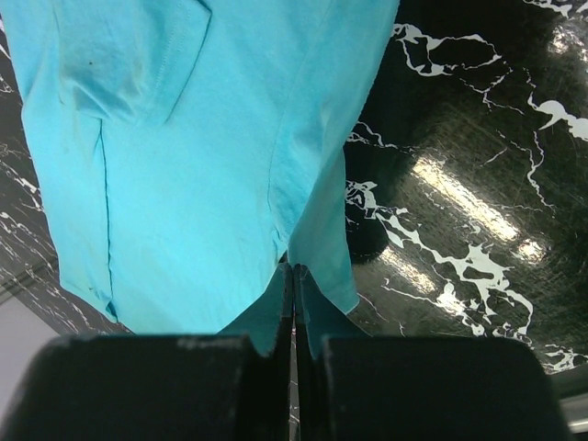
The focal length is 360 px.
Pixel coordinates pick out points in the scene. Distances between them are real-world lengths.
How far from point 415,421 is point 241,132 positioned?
244 millimetres

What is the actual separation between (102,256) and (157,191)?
199 millimetres

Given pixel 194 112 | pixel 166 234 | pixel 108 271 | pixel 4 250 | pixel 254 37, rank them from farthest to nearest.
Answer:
pixel 4 250 → pixel 108 271 → pixel 166 234 → pixel 194 112 → pixel 254 37

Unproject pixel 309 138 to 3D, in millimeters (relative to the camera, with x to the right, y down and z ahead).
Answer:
(7, -55, 228)

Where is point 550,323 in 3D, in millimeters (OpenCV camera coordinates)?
(157, 62, 221)

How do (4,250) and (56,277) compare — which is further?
(4,250)

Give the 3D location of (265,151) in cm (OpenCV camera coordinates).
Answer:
(-2.2, -5.1, 25.2)

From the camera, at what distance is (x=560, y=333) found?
0.22 metres

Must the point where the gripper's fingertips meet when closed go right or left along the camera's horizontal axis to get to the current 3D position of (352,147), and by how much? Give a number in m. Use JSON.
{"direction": "right", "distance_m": 0.035}

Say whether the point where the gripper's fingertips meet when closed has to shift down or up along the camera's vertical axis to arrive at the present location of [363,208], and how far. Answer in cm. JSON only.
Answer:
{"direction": "up", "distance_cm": 3.0}

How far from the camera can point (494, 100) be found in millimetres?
171

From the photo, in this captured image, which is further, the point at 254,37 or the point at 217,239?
the point at 217,239

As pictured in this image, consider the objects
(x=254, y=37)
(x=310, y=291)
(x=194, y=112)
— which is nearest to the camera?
(x=310, y=291)

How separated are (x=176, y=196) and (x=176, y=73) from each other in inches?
4.70

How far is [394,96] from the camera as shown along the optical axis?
193mm

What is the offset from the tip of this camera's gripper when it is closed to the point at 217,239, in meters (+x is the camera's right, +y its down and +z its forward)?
(-0.073, -0.006, 0.186)

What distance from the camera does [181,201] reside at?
330mm

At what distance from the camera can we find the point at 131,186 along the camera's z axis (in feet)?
1.16

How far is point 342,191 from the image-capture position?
0.710ft

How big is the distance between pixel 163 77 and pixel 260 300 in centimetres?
20.0

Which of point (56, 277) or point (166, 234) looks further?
point (56, 277)

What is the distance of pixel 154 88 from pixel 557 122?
0.24 meters

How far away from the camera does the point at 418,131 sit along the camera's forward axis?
0.20 m

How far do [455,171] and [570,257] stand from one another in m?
0.08

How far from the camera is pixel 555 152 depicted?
0.561 feet

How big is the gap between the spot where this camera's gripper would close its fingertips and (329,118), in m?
0.10

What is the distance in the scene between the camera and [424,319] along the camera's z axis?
0.27 m
